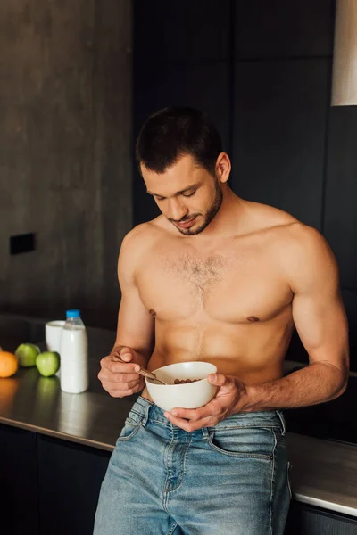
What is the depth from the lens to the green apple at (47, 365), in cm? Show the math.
Edges: (47, 351), (47, 377)
Real size across the line of sight: about 7.5 cm
Size in pixels = 377 - 351 = 26 px
Focal length: about 650 px
Distance = focal length * real size / size in pixels = 650 * 7.5 / 26 = 187.5 cm
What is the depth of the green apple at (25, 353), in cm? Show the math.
Edges: (14, 352), (39, 352)
Real size across the line of sight: about 7.4 cm
Size in pixels = 39 - 14 = 25 px
Distance = focal length * real size / size in pixels = 650 * 7.4 / 25 = 192.4 cm
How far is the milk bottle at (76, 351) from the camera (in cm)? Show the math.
Edges: (74, 309), (73, 394)
Real size across the line of sight: about 22.8 cm
Size in pixels = sqrt((74 - 73)^2 + (394 - 309)^2) = 85 px
Distance = focal length * real size / size in pixels = 650 * 22.8 / 85 = 174.4 cm
